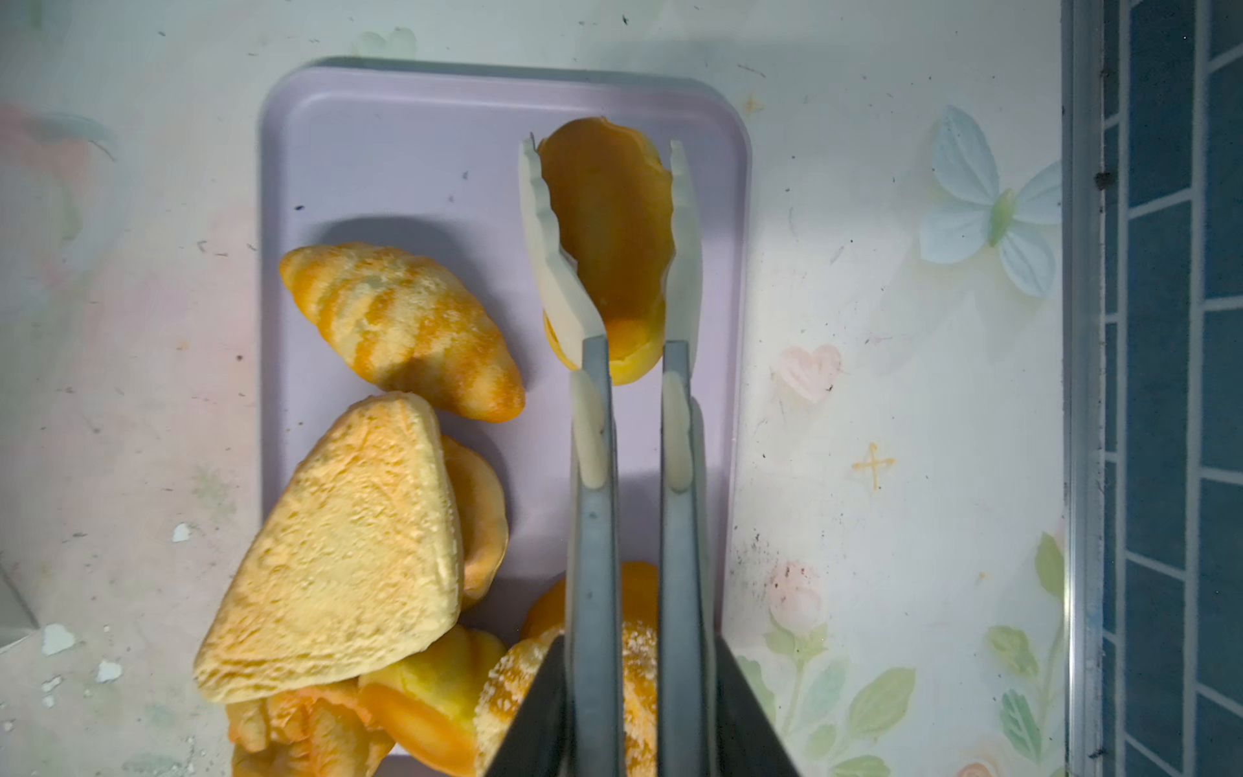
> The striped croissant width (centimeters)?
6.6 cm.
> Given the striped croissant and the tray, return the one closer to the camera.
The striped croissant.
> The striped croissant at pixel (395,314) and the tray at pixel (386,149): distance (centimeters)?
10.7 cm.
